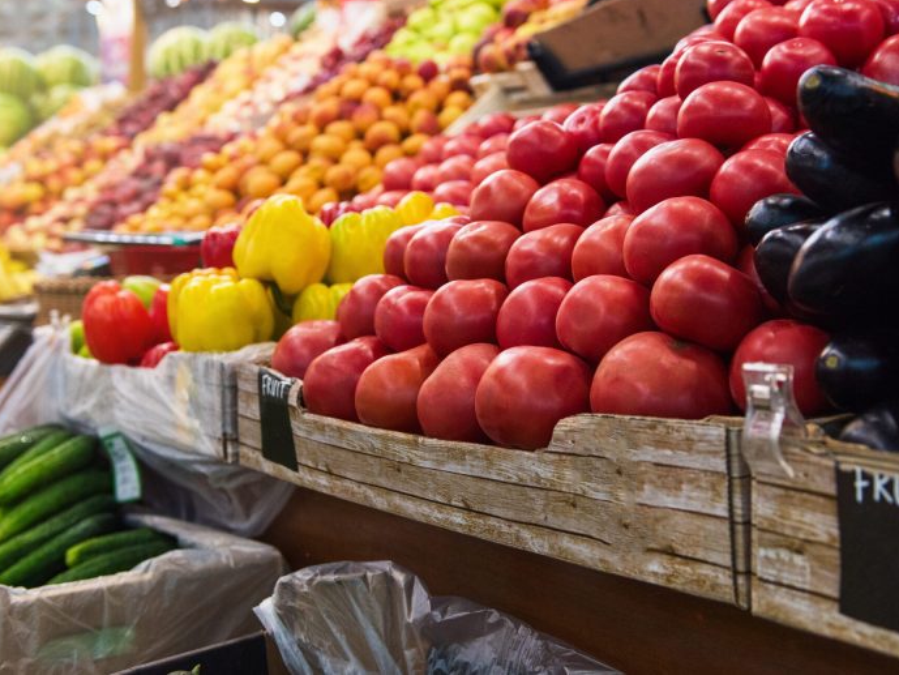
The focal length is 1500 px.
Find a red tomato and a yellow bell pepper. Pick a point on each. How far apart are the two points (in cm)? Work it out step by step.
Red tomato: pixel (660, 380), depth ≈ 82.9 cm
Yellow bell pepper: pixel (218, 311), depth ≈ 130.6 cm
Offset in the image plane ≈ 31.9 cm
Depth offset = 130.6 - 82.9 = 47.7 cm
Straight-line distance = √(offset in the image plane² + depth offset²) = √(31.9² + 47.7²) = 57.4 cm
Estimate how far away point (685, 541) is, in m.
0.781
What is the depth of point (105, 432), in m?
1.504
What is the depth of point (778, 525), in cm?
73.3
